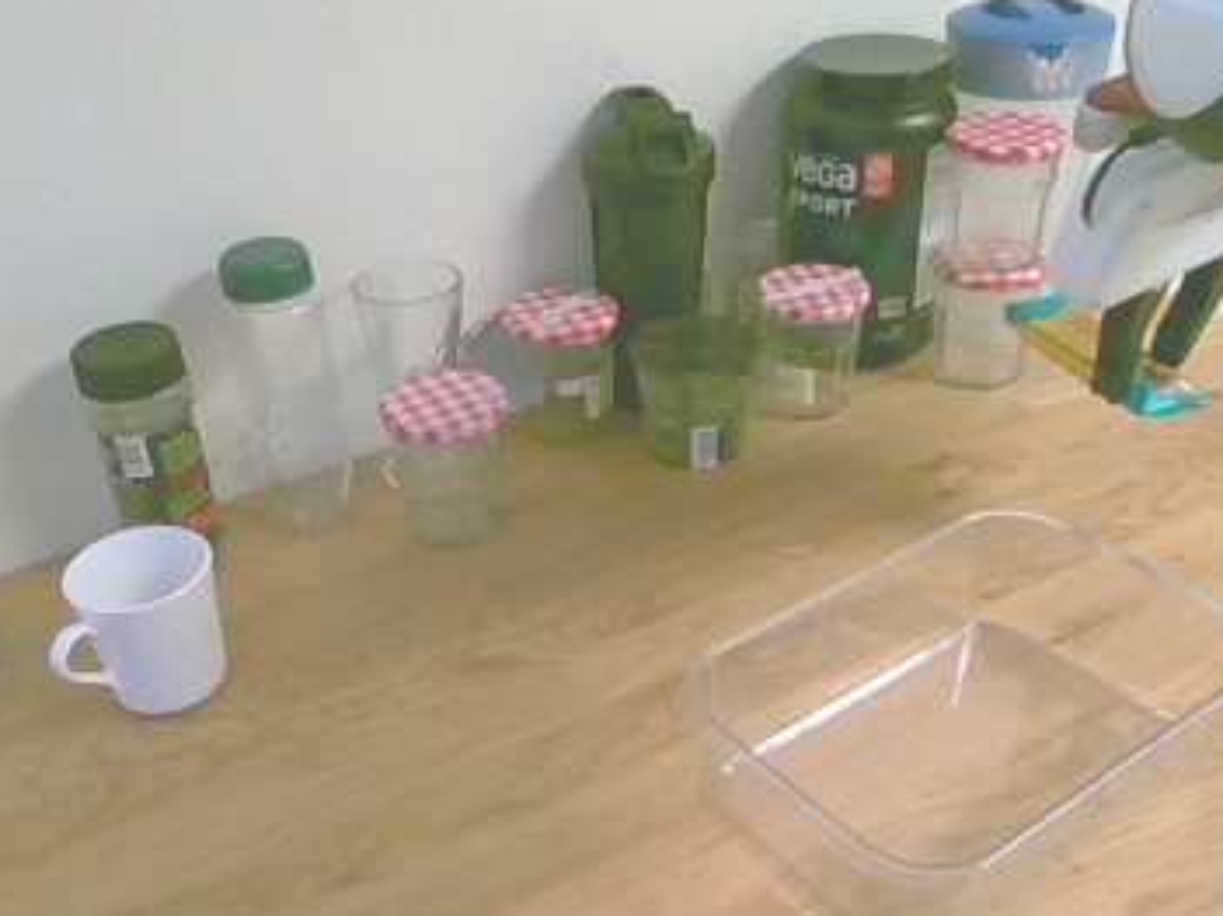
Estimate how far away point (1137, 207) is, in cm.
67.0
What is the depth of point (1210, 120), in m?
0.54
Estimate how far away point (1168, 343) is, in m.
0.81
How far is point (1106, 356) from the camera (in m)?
0.80
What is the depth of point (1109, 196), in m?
0.67
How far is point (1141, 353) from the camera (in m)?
0.78
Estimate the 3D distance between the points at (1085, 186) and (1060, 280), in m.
0.06
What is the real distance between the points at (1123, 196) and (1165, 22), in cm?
13.5
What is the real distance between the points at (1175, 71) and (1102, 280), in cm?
16.6
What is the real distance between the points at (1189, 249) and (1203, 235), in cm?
1.0
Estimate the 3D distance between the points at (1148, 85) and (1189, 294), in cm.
26.4
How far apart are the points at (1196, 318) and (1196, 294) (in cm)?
1.5
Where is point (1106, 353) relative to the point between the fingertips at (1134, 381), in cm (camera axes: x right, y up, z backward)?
-2.8, 1.2, 2.8
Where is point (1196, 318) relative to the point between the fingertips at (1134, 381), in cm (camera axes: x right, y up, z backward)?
2.1, 3.1, 3.5
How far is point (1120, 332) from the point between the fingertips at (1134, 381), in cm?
6.0
